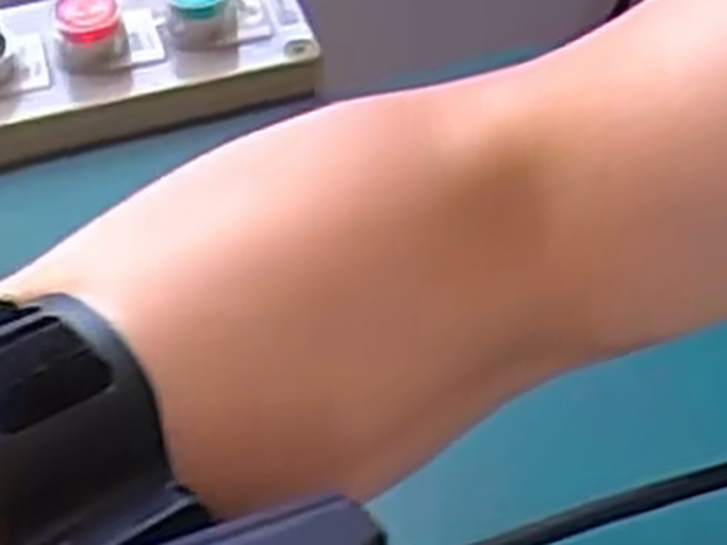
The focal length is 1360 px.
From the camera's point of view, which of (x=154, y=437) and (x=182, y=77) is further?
(x=182, y=77)

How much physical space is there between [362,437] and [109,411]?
2.57 inches

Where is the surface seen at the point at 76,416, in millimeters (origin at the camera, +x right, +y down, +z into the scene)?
(-47, 24, 223)

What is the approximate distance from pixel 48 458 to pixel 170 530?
0.076 ft

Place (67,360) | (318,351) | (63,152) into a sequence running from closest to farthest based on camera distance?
(67,360), (318,351), (63,152)

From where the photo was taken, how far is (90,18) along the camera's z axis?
524 millimetres

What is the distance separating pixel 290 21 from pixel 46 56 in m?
0.101

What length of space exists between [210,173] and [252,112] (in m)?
0.269

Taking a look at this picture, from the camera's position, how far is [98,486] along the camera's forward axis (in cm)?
22.6

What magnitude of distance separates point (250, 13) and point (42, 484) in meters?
0.360

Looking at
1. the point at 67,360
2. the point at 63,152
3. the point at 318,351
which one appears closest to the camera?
the point at 67,360

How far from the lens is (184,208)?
269 mm

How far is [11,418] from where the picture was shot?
21.6 cm

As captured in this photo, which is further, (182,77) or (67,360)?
(182,77)

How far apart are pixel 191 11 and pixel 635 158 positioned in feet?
0.972

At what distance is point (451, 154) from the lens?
282 mm

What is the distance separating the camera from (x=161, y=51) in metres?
0.539

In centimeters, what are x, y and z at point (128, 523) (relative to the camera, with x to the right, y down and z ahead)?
(-3.8, 4.1, 22.2)

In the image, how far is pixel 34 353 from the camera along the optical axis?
223mm

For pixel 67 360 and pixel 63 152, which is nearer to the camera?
pixel 67 360

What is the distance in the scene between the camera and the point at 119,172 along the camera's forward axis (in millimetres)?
524

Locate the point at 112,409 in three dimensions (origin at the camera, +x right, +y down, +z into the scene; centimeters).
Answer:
(-4.2, 2.3, 22.8)

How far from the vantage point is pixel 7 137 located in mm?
515
